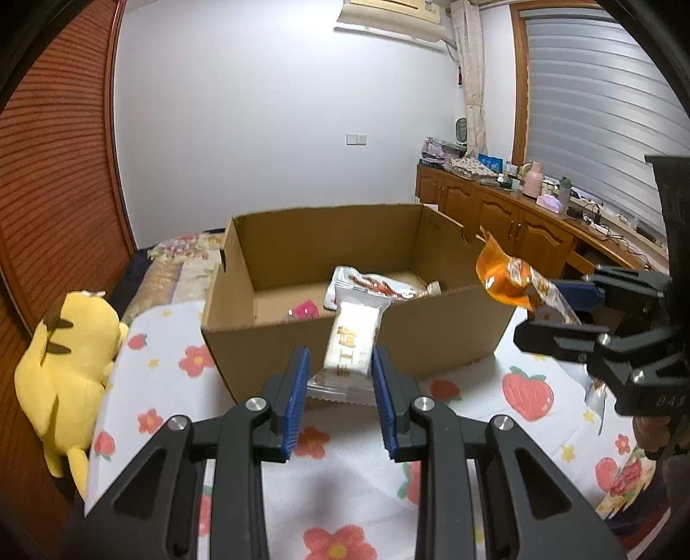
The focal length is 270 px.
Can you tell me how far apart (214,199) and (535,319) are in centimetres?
213.3

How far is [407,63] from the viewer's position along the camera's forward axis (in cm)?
158.2

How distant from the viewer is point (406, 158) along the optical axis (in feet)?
6.848

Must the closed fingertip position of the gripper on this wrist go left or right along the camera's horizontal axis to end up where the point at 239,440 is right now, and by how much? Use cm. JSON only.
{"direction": "left", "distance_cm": 2.8}

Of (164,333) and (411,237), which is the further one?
(411,237)

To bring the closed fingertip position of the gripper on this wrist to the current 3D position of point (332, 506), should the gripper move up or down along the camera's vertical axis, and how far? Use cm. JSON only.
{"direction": "down", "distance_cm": 14.2}

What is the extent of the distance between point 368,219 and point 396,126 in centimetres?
198.0

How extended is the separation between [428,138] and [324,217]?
6.948 feet

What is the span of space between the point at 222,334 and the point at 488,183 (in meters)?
1.866

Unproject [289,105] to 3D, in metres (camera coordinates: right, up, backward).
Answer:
(-0.392, 1.320, -1.592)

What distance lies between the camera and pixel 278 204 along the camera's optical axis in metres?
2.008

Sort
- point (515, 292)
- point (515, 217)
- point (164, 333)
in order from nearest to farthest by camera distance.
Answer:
point (515, 292), point (164, 333), point (515, 217)

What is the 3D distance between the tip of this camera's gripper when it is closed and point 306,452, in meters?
0.137

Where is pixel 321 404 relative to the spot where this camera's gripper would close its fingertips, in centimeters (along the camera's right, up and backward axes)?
(-2.1, -8.0, -10.7)

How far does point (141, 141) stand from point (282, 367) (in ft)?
7.112

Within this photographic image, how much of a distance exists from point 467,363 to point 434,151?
2121 millimetres

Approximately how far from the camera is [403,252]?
17.61 inches

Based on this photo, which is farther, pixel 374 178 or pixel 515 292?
pixel 374 178

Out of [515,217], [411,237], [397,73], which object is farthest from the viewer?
[397,73]

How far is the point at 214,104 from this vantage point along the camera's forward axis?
140.2cm

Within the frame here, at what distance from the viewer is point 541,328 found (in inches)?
3.88

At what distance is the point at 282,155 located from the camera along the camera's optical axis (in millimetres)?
1797

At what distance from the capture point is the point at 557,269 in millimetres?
1057

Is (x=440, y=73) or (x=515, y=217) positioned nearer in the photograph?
(x=515, y=217)

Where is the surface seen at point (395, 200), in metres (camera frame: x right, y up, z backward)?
(0.474, 0.770, -2.298)

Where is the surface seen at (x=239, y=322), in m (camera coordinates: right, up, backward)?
(-0.106, -0.037, -0.257)

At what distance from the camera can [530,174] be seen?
1.271m
